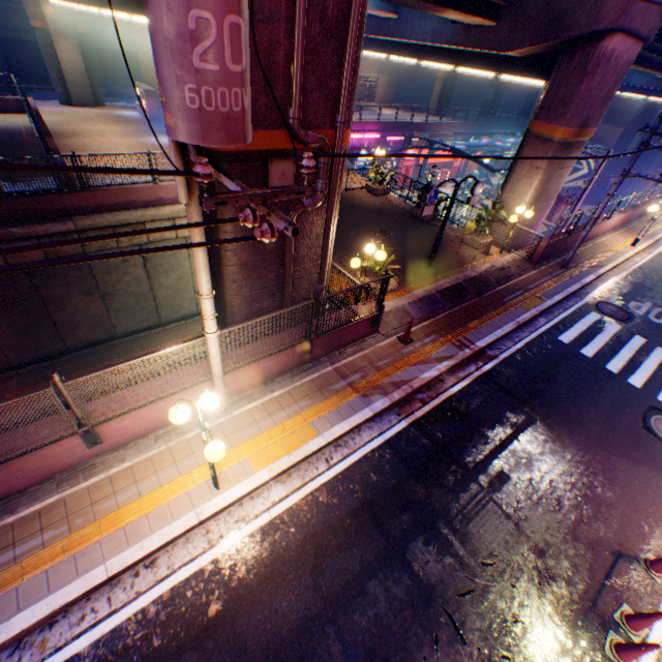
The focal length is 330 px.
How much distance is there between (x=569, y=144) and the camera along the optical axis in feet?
45.1

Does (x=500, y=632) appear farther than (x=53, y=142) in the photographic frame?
No

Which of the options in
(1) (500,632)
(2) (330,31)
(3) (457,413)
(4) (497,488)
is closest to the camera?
(1) (500,632)

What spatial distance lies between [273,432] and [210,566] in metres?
2.49

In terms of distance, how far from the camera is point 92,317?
49.8ft

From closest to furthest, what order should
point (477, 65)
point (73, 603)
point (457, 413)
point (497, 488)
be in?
point (73, 603) < point (497, 488) < point (457, 413) < point (477, 65)

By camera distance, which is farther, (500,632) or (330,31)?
(330,31)

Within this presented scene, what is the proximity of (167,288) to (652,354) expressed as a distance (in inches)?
793

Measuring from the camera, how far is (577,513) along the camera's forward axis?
684cm

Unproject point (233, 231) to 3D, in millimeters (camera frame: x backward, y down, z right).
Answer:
(-6914, -2085, -2042)

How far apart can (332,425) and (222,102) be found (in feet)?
20.4

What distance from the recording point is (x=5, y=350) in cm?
1382

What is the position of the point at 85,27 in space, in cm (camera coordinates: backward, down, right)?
(-2433, -2231, -1806)

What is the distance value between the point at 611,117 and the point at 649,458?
172ft

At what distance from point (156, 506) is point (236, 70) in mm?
6442

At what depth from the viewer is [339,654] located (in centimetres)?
482

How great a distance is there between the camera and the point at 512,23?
12.6 metres

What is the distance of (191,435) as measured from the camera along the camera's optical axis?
6848mm

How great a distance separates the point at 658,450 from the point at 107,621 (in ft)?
39.5

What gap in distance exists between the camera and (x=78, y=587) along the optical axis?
486cm

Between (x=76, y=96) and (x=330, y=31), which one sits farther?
(x=76, y=96)

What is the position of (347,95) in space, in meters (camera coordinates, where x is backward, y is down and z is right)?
(-6.29, -4.47, 0.30)

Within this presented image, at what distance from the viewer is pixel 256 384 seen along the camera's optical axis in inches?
312
